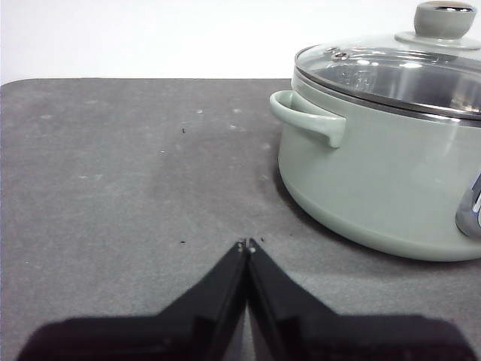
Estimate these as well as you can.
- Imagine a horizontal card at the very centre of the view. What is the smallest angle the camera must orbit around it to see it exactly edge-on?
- 32 degrees
